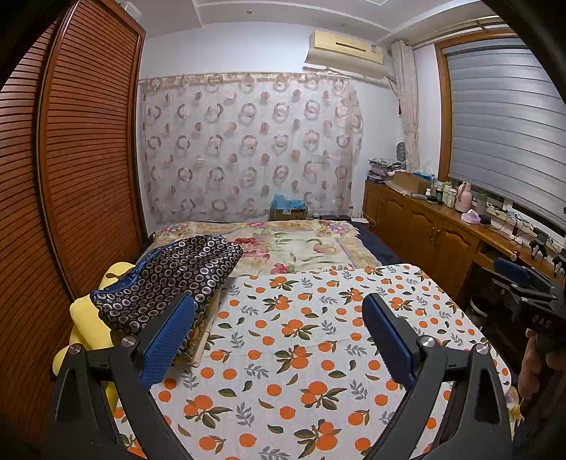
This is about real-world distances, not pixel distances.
> Q: distance between pixel (434,237) and pixel (306,120)? Tell me briefly.
About 4.8 feet.
> Q: distance between pixel (216,220) and pixel (349,237)? Tell me briefly.
About 4.3 feet.
> Q: distance between pixel (180,190) and pixel (383,73)? Tell me briefly.
About 7.6 feet.
> Is pixel (180,190) less than 3 feet from the camera? Return a boolean.
false
